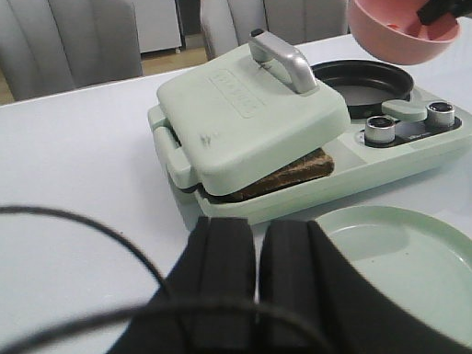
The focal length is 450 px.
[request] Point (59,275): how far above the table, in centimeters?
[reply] It's 0.0 cm up.
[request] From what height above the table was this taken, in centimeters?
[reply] The camera is at 32.5 cm.
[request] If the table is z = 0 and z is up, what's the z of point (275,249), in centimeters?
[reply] It's 25.3 cm up.
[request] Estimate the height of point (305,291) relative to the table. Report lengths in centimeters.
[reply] It's 25.4 cm up.
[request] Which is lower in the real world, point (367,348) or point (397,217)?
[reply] It's point (397,217).
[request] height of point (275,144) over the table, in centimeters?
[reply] It's 11.1 cm up.
